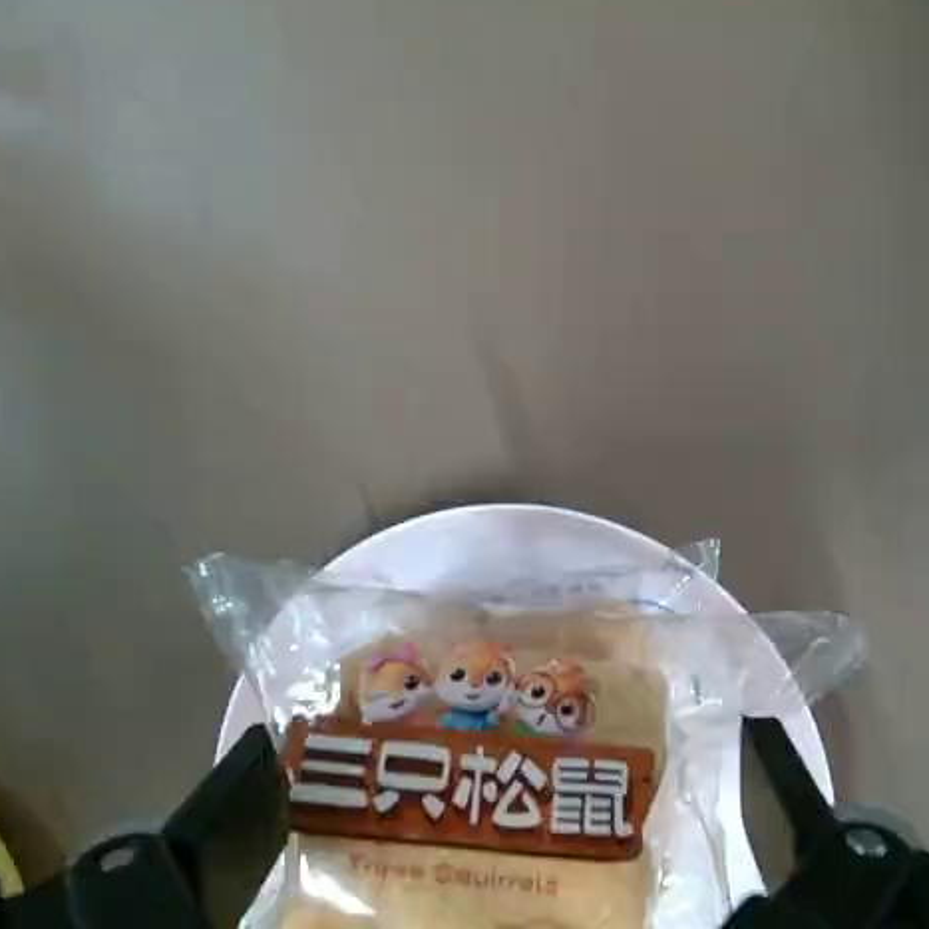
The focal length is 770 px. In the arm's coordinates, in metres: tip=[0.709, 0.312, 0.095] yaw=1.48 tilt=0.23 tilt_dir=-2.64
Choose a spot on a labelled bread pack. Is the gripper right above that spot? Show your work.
Labelled bread pack: pixel (476, 768)
Spot straight below the gripper: (523, 724)
Gap right in the picture ≈ -0.005 m
Gap up in the picture ≈ -0.002 m
Picture right, in the arm's axes = (cos(yaw), sin(yaw)) = (cos(1.48), sin(1.48)) = (0.091, 0.996)
Picture up, in the arm's axes = (-sin(yaw), cos(yaw)) = (-0.996, 0.091)
Move = gap right × picture right + gap up × picture up = -0.005 × (0.091, 0.996) + (-0.002) × (-0.996, 0.091) = (0.002, -0.005) m
New position = tip + move = (0.709, 0.312) + (0.002, -0.005) = (0.711, 0.307) m
Length of the move = √(0.002² + (-0.005)²) = 0.005 m
Lined up (within 0.02 m)? 0.005 < 0.02, so yes
